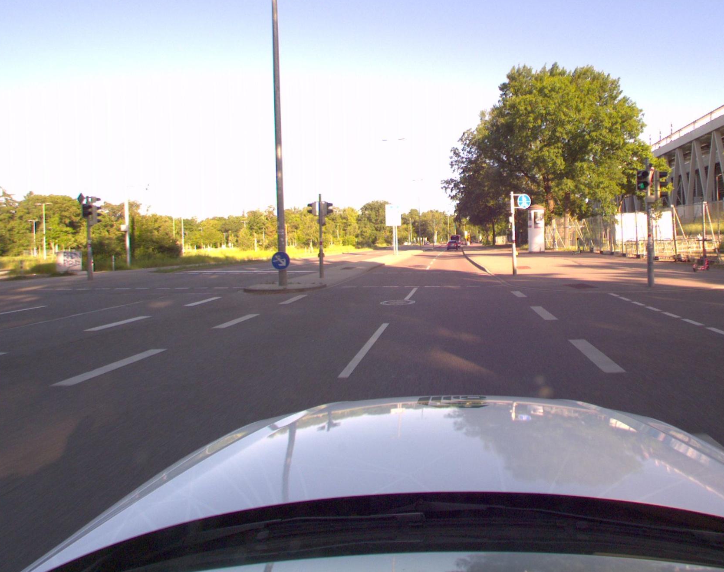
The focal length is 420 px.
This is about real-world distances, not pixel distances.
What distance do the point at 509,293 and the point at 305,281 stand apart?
28.1 ft

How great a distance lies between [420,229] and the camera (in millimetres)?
72536

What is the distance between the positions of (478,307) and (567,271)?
31.6ft

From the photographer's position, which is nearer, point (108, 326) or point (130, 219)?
point (108, 326)

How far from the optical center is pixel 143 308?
11679 mm

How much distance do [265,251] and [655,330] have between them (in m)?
49.2

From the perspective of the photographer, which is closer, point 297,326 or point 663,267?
point 297,326

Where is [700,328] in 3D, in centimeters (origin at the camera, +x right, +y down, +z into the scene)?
(514, 69, 564)

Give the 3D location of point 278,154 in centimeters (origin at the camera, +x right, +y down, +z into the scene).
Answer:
(-256, -419, 1394)

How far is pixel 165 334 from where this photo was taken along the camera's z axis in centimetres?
822

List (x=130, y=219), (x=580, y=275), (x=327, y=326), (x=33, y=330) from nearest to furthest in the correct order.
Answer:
1. (x=327, y=326)
2. (x=33, y=330)
3. (x=580, y=275)
4. (x=130, y=219)

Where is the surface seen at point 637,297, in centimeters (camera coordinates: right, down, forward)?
(639, 32, 882)

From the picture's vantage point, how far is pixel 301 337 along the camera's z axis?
6.95m

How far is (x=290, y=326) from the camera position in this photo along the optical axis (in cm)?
823

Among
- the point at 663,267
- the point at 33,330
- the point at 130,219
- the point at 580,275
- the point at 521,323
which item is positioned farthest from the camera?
the point at 130,219

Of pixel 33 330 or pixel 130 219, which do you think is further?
pixel 130 219

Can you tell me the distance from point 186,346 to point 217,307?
4.42 meters

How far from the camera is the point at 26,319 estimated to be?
416 inches

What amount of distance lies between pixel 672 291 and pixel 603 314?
3.73m

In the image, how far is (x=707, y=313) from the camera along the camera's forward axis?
21.8 ft

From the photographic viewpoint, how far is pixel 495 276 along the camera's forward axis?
1713 centimetres

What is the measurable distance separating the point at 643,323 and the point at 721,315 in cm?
158

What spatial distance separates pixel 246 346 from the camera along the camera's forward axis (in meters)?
6.81
